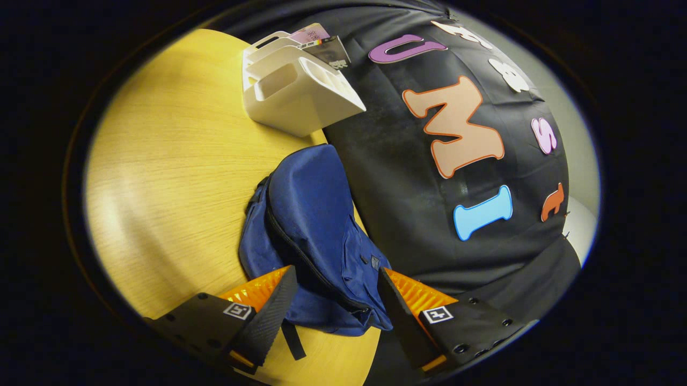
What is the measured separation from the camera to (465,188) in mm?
481

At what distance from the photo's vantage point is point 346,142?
55.6 cm

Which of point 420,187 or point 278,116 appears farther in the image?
point 420,187

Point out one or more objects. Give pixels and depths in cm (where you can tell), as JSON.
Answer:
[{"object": "bookshelf", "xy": [293, 88], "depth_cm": 18.3}, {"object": "blue schoolbag", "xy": [314, 235]}, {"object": "wooden table", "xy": [166, 177]}]

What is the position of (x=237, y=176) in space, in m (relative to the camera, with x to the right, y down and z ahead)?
(-0.127, -0.030, 0.174)

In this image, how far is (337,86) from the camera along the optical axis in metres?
0.286

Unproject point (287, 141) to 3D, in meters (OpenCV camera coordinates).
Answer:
(-0.112, -0.127, 0.309)

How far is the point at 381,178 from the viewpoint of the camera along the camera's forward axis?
0.551 m

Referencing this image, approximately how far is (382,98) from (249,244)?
23.30 inches

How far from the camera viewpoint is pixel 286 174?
0.164 m

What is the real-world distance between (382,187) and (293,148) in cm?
33.6

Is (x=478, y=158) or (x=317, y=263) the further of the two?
(x=478, y=158)

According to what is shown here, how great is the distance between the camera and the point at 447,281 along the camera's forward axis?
55.0 centimetres

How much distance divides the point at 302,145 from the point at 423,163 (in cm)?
37.7

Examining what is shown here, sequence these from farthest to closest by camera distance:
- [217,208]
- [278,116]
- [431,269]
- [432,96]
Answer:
1. [431,269]
2. [432,96]
3. [278,116]
4. [217,208]

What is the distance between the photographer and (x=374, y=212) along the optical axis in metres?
0.581

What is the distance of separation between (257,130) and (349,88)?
0.857 ft

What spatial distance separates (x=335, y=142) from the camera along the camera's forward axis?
1.861ft
